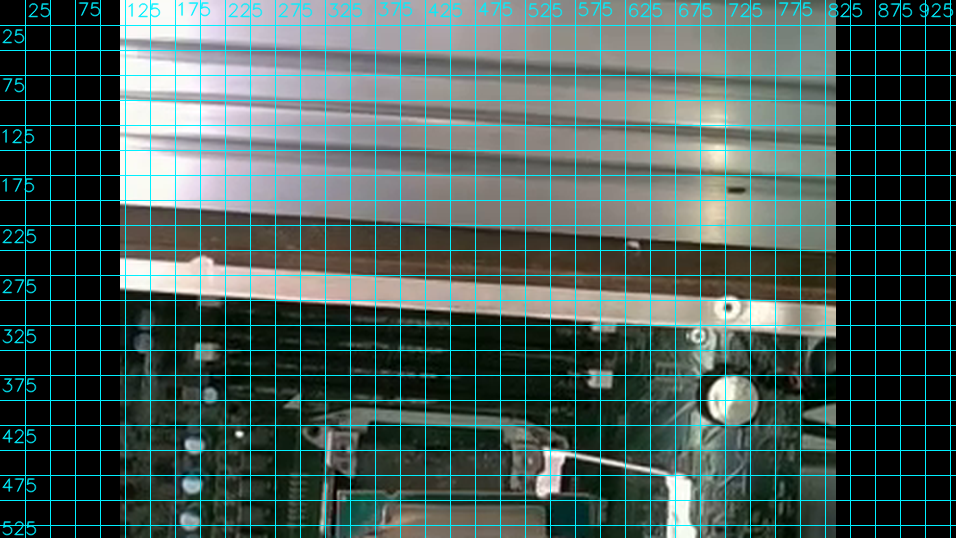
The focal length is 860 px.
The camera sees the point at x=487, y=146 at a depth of 36.2 centimetres.
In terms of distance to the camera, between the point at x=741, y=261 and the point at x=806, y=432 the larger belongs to the point at x=806, y=432.
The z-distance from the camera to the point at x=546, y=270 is 18.8 centimetres.
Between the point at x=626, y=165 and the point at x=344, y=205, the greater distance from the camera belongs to the point at x=626, y=165.
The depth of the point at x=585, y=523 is 16.9 centimetres.
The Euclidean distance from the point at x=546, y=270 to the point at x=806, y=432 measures 21.8 centimetres.
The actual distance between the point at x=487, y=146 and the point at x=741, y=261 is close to 18.5 centimetres.
